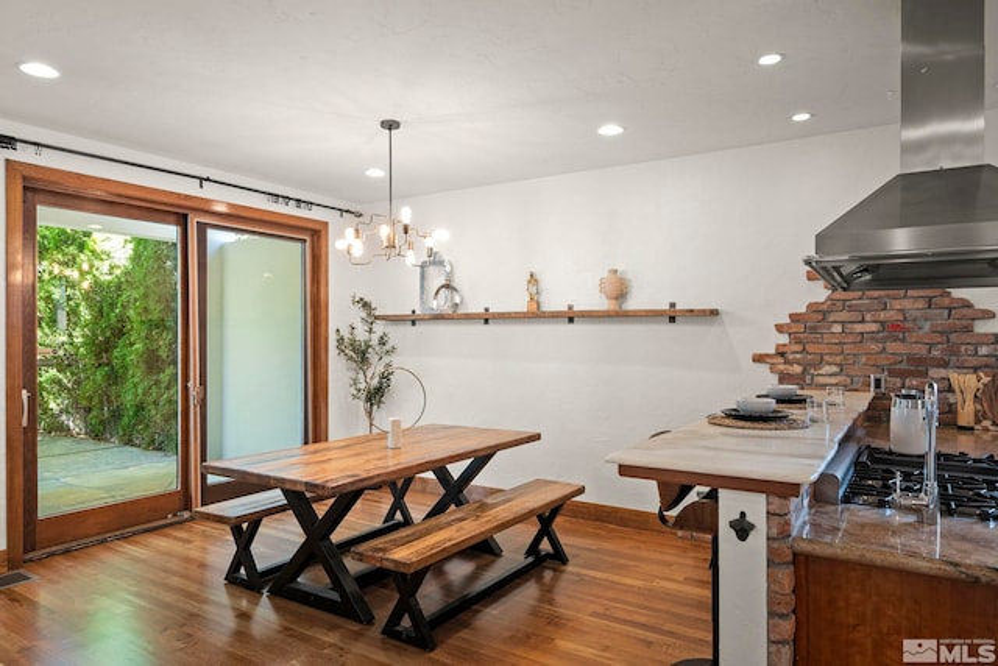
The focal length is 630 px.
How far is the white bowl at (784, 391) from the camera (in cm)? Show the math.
Opposite edges: (765, 393), (799, 390)
Physical size ≈ 16.0 cm
Size in the image = √((799 − 765)² + (393 − 390)²) = 34 px
Depth = focal length × physical size ÷ size in the image = 630 × 16.0 ÷ 34 = 296.5 cm
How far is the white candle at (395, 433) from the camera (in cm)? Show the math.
Opposite edges: (395, 417), (393, 448)
Physical size ≈ 17.1 cm
Size in the image = √((395 − 393)² + (448 − 417)²) = 31 px
Depth = focal length × physical size ÷ size in the image = 630 × 17.1 ÷ 31 = 347.5 cm
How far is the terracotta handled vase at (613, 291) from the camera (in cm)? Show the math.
Opposite edges: (613, 268), (613, 310)
Physical size ≈ 29.7 cm
Size in the image = 310 − 268 = 42 px
Depth = focal length × physical size ÷ size in the image = 630 × 29.7 ÷ 42 = 445.5 cm
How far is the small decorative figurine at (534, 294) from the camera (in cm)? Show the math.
Opposite edges: (532, 271), (534, 312)
Physical size ≈ 31.6 cm
Size in the image = √((534 − 532)² + (312 − 271)²) = 41 px
Depth = focal length × physical size ÷ size in the image = 630 × 31.6 ÷ 41 = 485.6 cm
